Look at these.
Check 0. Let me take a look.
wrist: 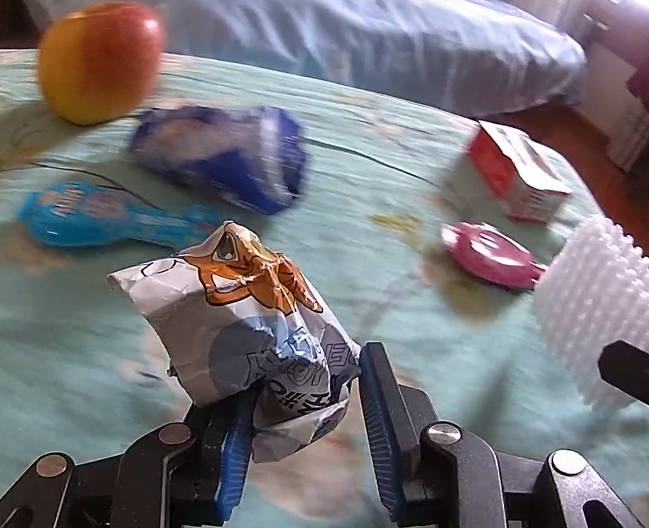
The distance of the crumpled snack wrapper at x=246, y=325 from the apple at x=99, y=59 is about twenty-two centimetres.
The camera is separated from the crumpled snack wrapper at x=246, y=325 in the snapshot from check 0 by eight centimetres.
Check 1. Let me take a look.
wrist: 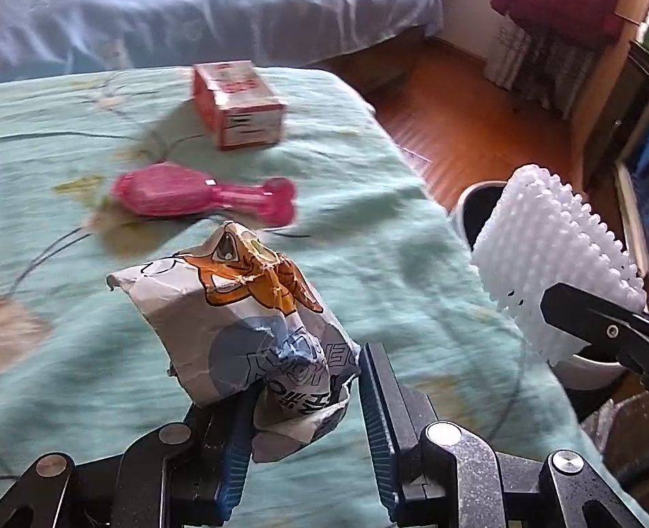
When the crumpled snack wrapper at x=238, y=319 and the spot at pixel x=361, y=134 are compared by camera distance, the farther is the spot at pixel x=361, y=134.
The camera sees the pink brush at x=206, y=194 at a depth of twenty-three centimetres.
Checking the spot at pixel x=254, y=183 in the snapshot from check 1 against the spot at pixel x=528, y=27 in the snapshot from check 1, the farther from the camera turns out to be the spot at pixel x=528, y=27 in the snapshot from check 1.
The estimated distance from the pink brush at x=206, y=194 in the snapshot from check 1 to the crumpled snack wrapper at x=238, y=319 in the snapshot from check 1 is sixteen centimetres.
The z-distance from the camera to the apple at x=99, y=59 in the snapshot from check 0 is twenty centimetres.
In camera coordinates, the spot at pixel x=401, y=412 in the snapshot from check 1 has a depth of nine centimetres.
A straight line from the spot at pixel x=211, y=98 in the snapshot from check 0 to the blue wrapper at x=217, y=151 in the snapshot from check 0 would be thirteen centimetres long.
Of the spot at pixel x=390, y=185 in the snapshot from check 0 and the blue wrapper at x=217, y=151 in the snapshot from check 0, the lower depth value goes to the blue wrapper at x=217, y=151 in the snapshot from check 0.
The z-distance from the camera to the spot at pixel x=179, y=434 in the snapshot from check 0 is eight centimetres.
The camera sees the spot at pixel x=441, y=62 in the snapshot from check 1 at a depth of two hundred fourteen centimetres.
